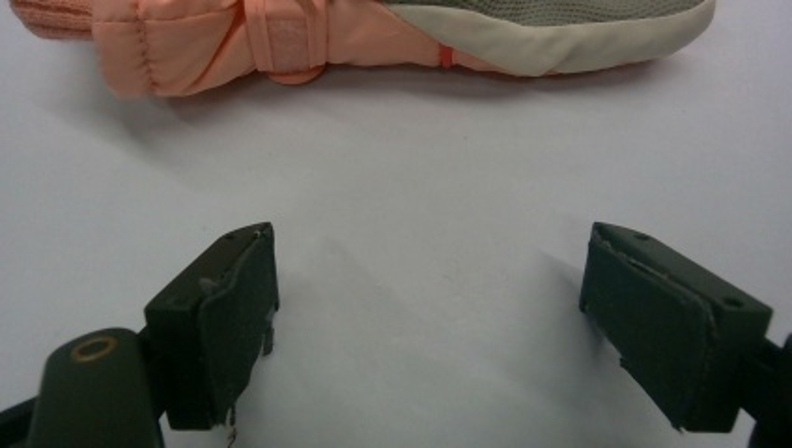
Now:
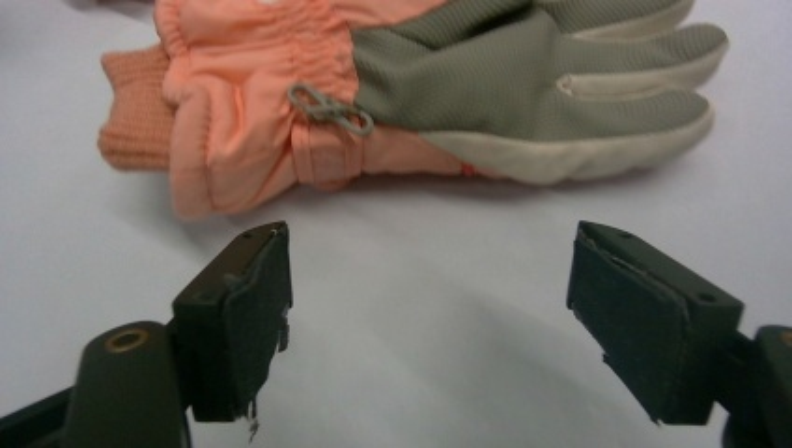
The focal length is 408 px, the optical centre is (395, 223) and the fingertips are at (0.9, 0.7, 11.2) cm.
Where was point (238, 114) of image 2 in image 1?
out of view
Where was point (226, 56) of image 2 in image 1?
out of view
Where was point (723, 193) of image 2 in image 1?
[721, 94]
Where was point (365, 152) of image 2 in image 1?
[330, 24]
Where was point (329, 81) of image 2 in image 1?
out of view
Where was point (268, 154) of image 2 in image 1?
[215, 13]
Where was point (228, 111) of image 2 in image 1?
out of view
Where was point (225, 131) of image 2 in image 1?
out of view
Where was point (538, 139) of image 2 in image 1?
[524, 17]
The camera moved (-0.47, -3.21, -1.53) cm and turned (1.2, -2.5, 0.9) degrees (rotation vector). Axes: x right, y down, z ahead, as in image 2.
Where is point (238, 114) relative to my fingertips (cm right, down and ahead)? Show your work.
In image 1: out of view, so can't triangulate
Depth ≈ 12.9 cm
Right of the camera = (x − centre x) × depth / focal length = (238 − 395) × 12.9 / 408 = -5.0 cm
Down from the camera = (y − centre y) × depth / focal length = (114 − 223) × 12.9 / 408 = -3.4 cm
Offset = (right, down, depth) − fingertips = (-5.0, -3.4, 12.9) − (0.9, 0.7, 11.2) = (-5.9, -4.1, 1.7) cm
Between the fingers? no
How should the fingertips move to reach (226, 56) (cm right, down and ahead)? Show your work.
In image 1: out of view, so can't triangulate
Depth ≈ 13.5 cm
Right of the camera = (x − centre x) × depth / focal length = (226 − 395) × 13.5 / 408 = -5.6 cm
Down from the camera = (y − centre y) × depth / focal length = (56 − 223) × 13.5 / 408 = -5.5 cm
Offset = (right, down, depth) − fingertips = (-5.6, -5.5, 13.5) − (0.9, 0.7, 11.2) = (-6.5, -6.2, 2.3) cm
Between the fingers? no
